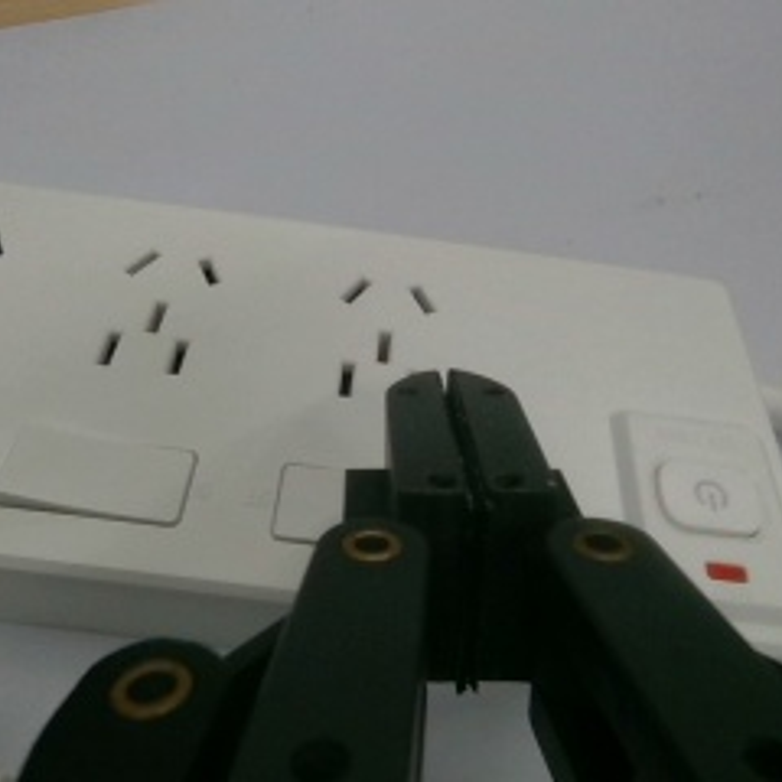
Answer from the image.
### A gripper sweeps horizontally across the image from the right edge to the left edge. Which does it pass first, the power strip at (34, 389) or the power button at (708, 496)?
the power button

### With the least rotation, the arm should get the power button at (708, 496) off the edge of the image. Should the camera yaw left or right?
left

